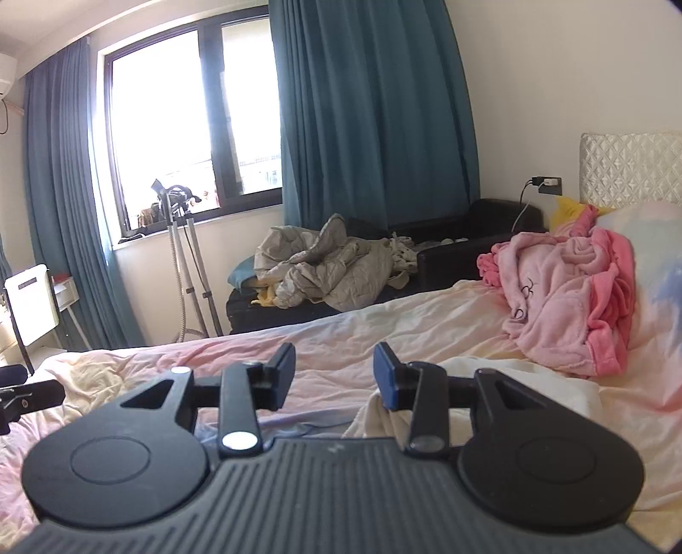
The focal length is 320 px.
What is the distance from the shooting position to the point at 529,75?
1.083 metres

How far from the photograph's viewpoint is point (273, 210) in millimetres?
1814

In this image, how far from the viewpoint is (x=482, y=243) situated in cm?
121.2

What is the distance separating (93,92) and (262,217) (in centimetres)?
152.7

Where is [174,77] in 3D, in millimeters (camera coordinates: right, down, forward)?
(-1057, -1309, 1626)

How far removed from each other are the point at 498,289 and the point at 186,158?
6.309 feet

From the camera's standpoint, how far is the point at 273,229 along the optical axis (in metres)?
1.570

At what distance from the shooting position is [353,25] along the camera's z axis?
1.461 m

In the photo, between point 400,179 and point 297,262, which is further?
point 400,179

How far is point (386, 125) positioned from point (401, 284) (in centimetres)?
95.6

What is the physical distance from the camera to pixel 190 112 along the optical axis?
1721 mm

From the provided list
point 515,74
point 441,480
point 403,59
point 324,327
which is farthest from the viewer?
point 403,59

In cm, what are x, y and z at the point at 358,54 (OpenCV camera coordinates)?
(14.3, -127.6, 152.2)

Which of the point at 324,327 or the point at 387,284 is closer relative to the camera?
the point at 324,327

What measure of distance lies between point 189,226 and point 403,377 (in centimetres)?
151.3

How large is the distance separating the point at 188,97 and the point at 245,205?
0.858 m

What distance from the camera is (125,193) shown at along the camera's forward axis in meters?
1.812

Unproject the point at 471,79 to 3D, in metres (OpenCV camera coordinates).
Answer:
(0.851, -1.209, 1.574)

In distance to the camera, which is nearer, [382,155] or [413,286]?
[413,286]

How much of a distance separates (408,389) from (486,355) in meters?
0.547

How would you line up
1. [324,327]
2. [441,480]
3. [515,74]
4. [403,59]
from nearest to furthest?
[441,480]
[324,327]
[515,74]
[403,59]

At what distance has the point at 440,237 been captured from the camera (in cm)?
185.9

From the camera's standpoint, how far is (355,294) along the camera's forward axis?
4.311ft
